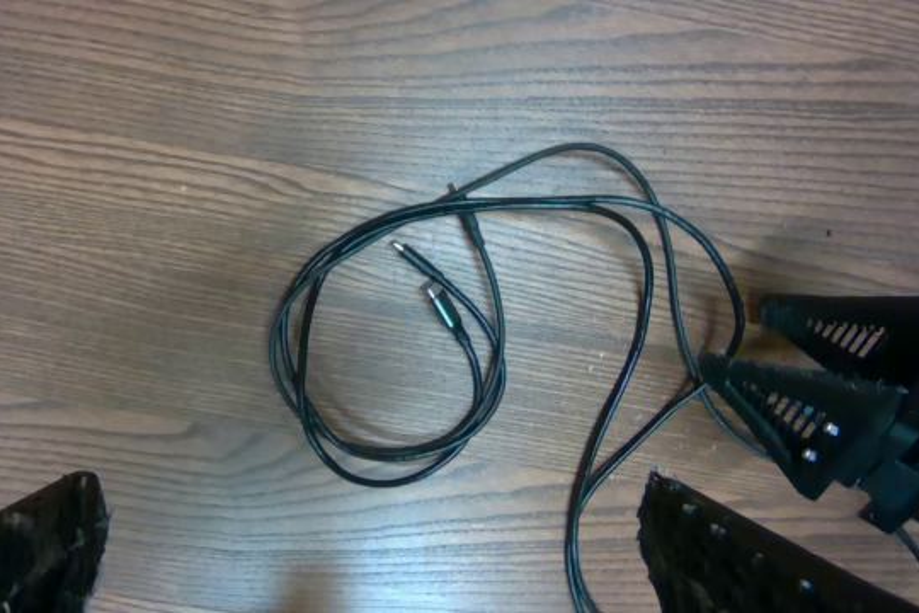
**whats the distance gripper tips -> the metal-tipped plug at (439, 298)**
24.3 cm.

